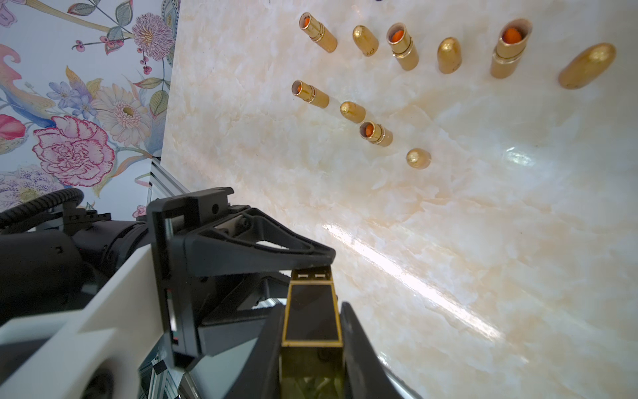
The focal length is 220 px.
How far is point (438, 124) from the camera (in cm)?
22.8
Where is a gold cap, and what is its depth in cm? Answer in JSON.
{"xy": [448, 54], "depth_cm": 19.2}
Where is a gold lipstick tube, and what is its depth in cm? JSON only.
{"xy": [306, 92], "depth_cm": 26.0}
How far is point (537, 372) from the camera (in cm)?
19.3
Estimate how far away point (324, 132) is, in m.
0.30
